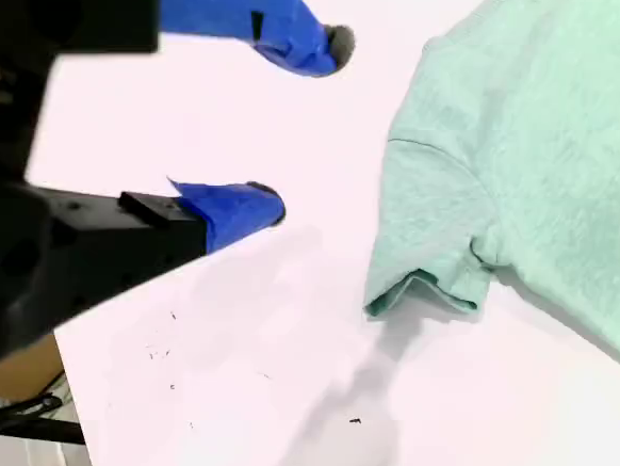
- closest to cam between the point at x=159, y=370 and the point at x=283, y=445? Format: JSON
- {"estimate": "point at x=283, y=445"}
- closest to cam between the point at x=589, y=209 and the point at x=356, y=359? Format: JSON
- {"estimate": "point at x=589, y=209"}
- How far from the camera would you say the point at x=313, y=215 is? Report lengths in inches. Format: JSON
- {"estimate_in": 9.1}
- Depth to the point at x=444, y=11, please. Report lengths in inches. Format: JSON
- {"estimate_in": 8.6}
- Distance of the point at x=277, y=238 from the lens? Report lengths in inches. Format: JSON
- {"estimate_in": 9.6}
